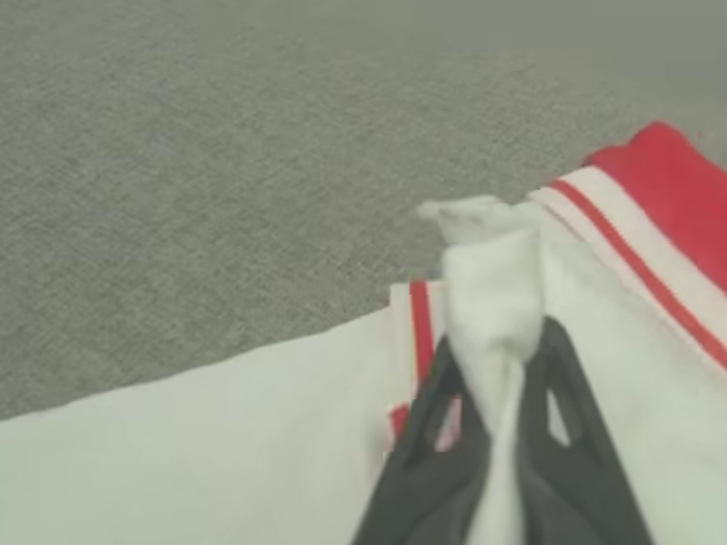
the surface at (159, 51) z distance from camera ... 10.8 in
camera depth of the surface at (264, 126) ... 9.3 in
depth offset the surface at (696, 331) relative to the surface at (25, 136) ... -4.0 in
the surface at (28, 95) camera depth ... 10.3 in
